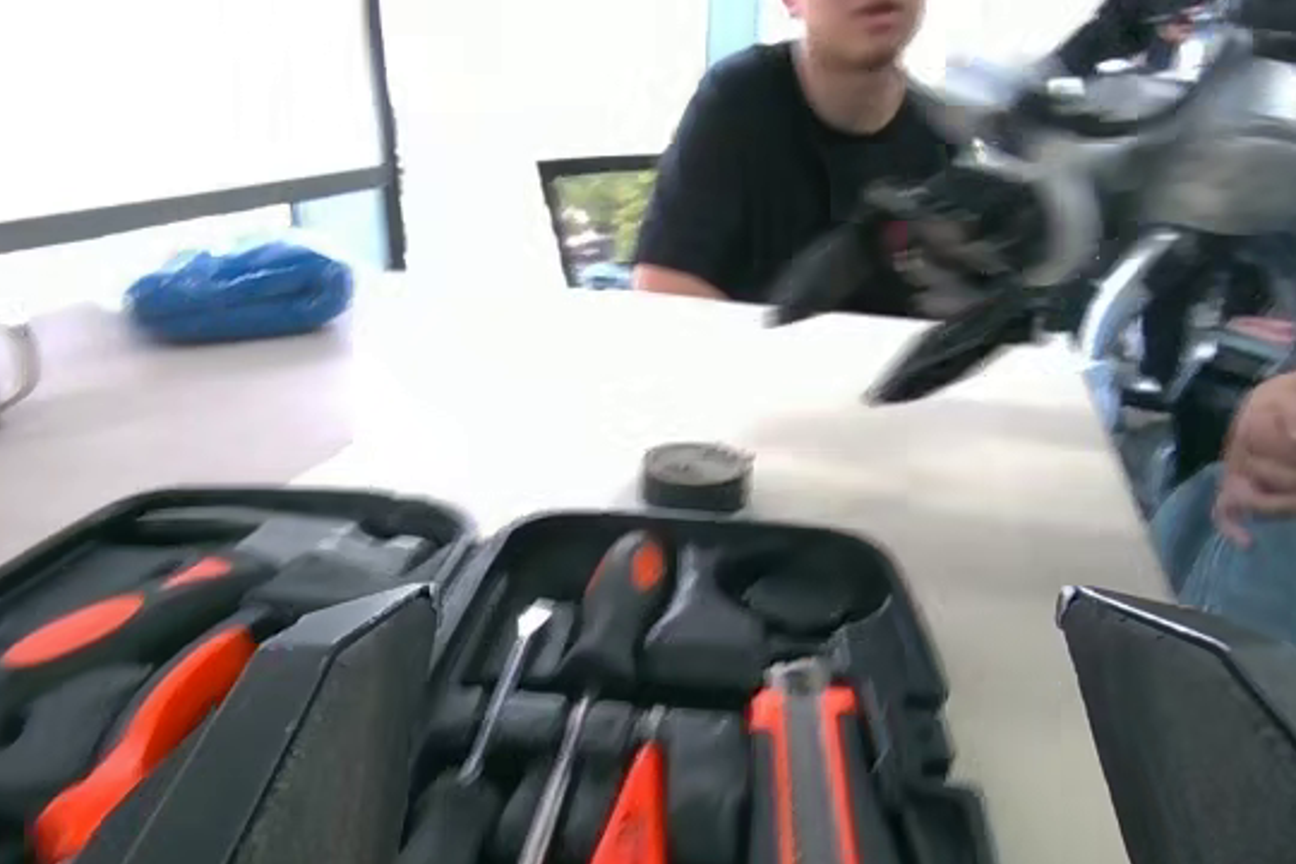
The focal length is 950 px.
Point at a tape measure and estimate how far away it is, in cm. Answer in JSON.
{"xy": [690, 476], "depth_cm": 43.2}
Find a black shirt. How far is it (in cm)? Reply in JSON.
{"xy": [754, 181], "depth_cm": 103.7}
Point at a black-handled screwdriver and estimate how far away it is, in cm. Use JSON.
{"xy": [632, 579], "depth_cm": 31.3}
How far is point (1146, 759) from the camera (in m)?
0.087
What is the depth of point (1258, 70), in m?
0.356
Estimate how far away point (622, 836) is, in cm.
21.8
